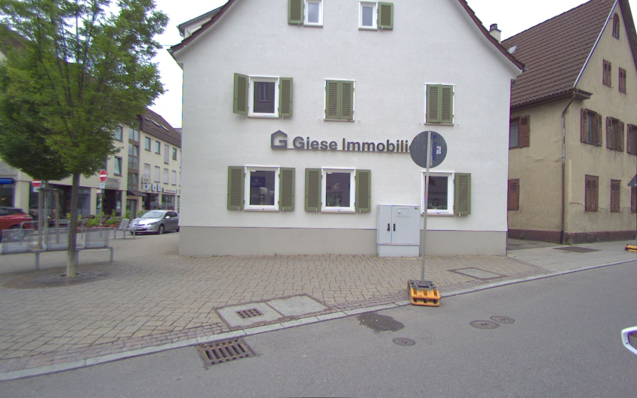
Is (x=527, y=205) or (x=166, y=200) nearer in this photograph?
(x=527, y=205)

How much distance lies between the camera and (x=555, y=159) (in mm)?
13446

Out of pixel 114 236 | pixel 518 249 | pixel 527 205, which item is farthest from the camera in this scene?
pixel 114 236

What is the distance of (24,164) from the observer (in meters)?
10.9

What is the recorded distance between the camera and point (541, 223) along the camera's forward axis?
13.9m

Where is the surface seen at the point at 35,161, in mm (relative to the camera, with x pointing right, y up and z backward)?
(-9352, 1272, -10711)

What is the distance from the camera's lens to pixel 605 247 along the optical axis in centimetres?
1173

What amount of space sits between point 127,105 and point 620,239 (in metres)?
18.8

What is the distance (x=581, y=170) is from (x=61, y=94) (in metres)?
17.8

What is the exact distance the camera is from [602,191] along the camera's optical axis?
14.7m

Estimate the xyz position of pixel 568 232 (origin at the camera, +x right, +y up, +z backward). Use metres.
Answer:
(9.97, -1.21, -13.14)

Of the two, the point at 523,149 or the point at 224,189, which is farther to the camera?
the point at 523,149

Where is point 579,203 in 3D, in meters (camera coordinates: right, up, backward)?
(10.84, -0.06, -13.69)

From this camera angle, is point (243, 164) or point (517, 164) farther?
point (517, 164)

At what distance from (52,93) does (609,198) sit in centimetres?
2037

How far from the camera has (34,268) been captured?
23.5 ft

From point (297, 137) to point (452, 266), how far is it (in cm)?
524

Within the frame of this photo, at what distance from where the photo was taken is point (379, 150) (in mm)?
9488

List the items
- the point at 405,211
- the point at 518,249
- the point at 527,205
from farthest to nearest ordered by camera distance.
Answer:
the point at 527,205
the point at 518,249
the point at 405,211

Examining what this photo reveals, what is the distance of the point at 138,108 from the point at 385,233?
21.4ft

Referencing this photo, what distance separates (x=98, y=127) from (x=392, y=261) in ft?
23.4

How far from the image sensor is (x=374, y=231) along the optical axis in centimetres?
946

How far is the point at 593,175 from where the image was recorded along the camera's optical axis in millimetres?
14323
